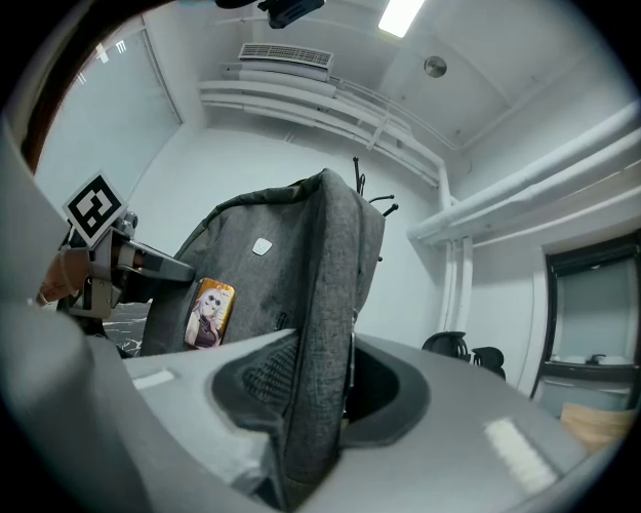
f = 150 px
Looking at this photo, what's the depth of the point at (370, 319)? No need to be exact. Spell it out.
one hundred twenty-eight centimetres
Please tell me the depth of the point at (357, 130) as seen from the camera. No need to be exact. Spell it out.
one hundred twenty-five centimetres
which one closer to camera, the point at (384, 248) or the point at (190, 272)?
the point at (190, 272)
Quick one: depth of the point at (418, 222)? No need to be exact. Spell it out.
one hundred sixty-two centimetres
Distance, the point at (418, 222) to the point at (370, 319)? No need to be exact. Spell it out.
one hundred twenty-six centimetres
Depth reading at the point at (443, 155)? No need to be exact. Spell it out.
one hundred thirty-four centimetres
